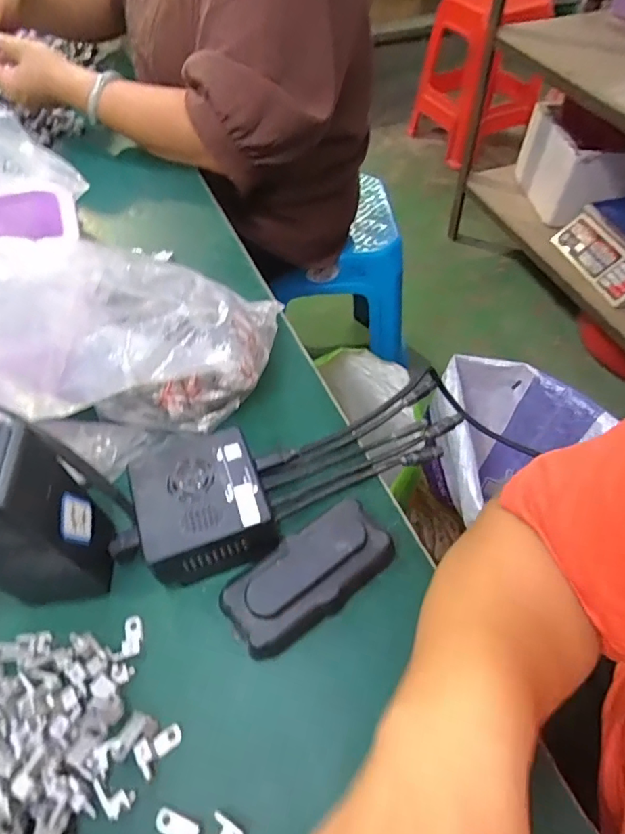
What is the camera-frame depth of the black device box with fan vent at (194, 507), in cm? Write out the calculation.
Edges: (173, 435), (223, 572)
Actual span across the line of sight ~ 9.4 cm
Span in the image = sqrt((223 - 173)**2 + (572 - 435)**2) = 146 px
Focal length ~ 510 px
Distance = focal length * actual span / span in the image = 510 * 9.4 / 146 = 32.8 cm
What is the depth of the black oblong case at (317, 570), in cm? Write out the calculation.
Edges: (236, 631), (380, 527)
Actual span across the line of sight ~ 10.9 cm
Span in the image = sqrt((380 - 236)**2 + (631 - 527)**2) = 178 px
Distance = focal length * actual span / span in the image = 510 * 10.9 / 178 = 31.2 cm
